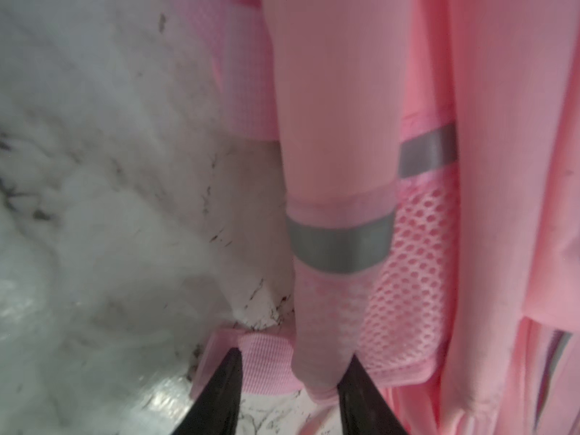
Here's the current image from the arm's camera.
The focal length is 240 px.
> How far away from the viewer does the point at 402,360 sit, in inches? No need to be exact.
4 in
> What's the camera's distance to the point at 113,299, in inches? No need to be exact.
3 in
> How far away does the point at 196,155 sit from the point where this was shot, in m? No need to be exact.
0.08 m
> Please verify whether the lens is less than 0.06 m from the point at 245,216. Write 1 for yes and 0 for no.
0
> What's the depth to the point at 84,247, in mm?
69 mm
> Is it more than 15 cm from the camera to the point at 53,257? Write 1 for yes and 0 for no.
0
